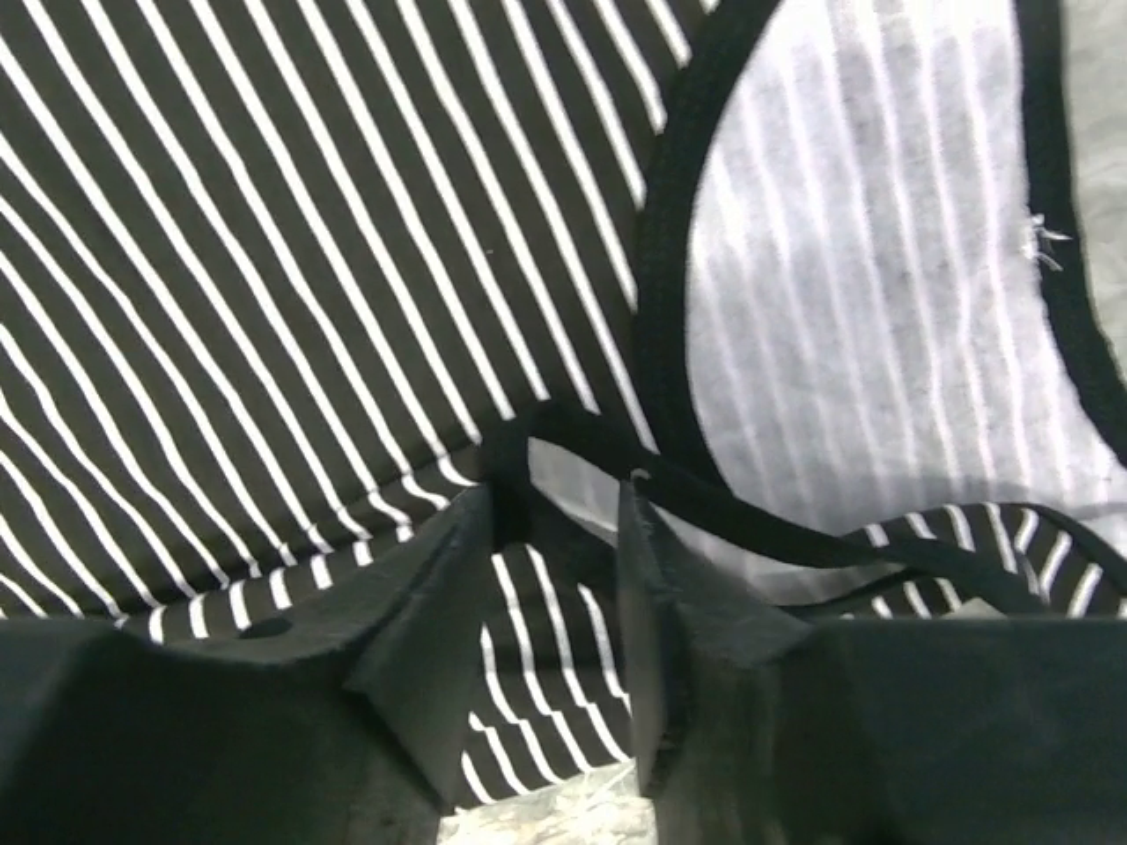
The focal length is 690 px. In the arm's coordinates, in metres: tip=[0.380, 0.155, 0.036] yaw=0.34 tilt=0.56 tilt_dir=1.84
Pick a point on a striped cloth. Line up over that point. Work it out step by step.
Striped cloth: pixel (314, 236)
Going straight down, the gripper lands at: (553, 475)
Gap right in the image ≈ -0.051 m
Gap up in the image ≈ 0.056 m
Image right, in the arm's axes = (cos(yaw), sin(yaw)) = (cos(0.34), sin(0.34)) = (0.943, 0.333)
Image up, in the arm's axes = (-sin(yaw), cos(yaw)) = (-0.333, 0.943)
Move = gap right * image right + gap up * image up = -0.051 * (0.943, 0.333) + 0.056 * (-0.333, 0.943) = (-0.067, 0.036) m
Goal = tip + move = (0.380, 0.155) + (-0.067, 0.036) = (0.313, 0.191) m
Distance to move = sqrt((-0.067)^2 + 0.036^2) = 0.076 m
Lined up already (within 0.02 m)? 0.076 >= 0.02, so no
